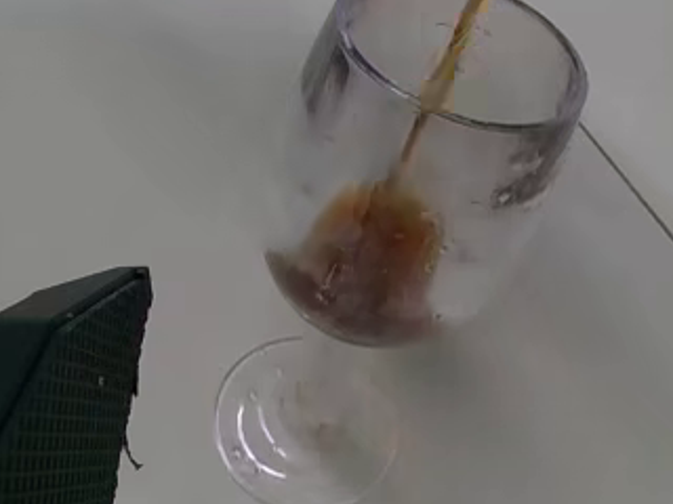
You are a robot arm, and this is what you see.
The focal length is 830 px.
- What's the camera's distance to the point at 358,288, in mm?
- It's about 203 mm away.
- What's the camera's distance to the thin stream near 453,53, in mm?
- It's about 199 mm away.
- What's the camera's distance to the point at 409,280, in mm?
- It's about 202 mm away.
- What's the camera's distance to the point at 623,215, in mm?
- It's about 403 mm away.
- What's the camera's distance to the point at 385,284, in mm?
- It's about 202 mm away.
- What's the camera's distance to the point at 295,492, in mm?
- It's about 291 mm away.
